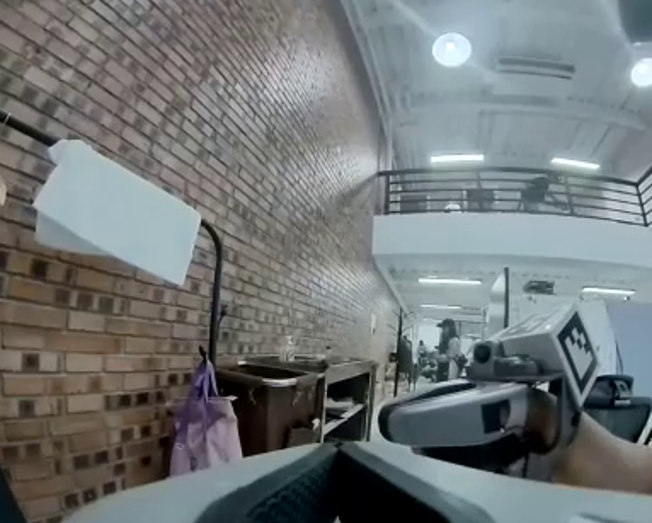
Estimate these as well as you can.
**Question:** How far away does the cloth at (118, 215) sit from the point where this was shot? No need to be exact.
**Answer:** ~52 cm

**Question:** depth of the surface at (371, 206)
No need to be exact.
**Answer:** ~380 cm

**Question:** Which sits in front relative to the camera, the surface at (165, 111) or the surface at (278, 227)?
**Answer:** The surface at (165, 111)

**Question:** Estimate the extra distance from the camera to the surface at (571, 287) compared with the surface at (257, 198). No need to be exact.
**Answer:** ~170 cm

